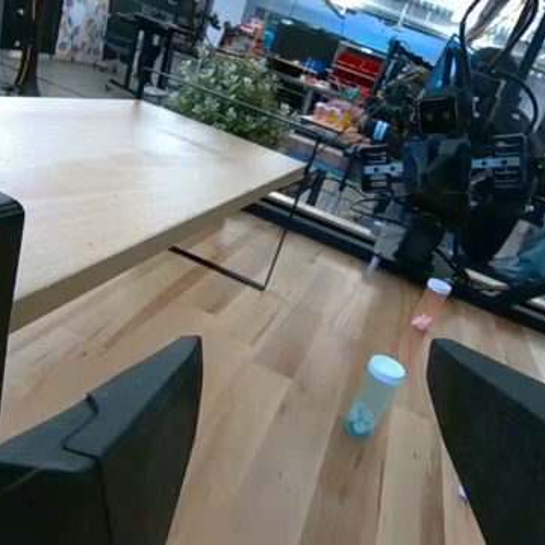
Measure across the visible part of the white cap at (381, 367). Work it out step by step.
Actual size: about 2.6 cm
Edge pixels: (369, 361), (403, 378)
Size in pixels = sqrt((403 - 369)^2 + (378 - 361)^2) = 38 px
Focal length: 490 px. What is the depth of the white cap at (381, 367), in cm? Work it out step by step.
Distance from the camera = focal length * actual size / size in pixels = 490 * 2.6 / 38 = 33.5 cm
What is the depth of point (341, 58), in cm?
413.0
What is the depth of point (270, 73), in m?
0.645
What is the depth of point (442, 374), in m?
0.099
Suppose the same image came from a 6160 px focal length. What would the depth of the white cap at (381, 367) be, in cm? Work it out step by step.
Distance from the camera = focal length * actual size / size in pixels = 6160 * 2.6 / 38 = 421.5 cm
